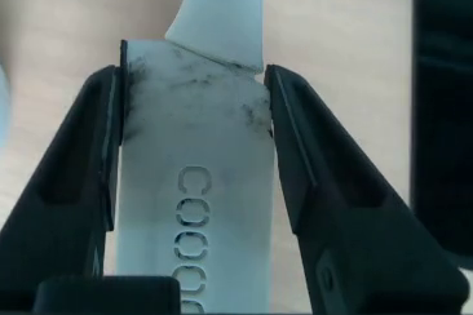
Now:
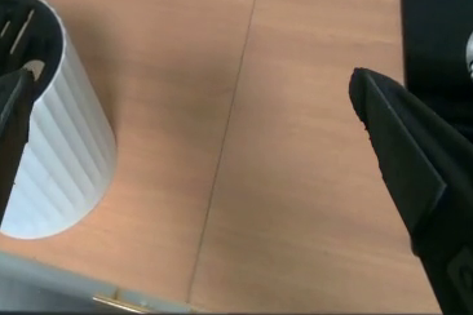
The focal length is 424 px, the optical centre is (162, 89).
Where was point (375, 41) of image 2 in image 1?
out of view
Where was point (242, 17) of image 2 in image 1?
out of view
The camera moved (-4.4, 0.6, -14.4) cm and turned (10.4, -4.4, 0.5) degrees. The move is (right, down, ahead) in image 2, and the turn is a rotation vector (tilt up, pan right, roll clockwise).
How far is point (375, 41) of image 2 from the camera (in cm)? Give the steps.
Same point in image 1: out of view, so can't triangulate
Depth by eye ~ 53.8 cm
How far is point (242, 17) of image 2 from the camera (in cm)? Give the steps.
Same point in image 1: out of view, so can't triangulate
Depth by eye ~ 58.4 cm
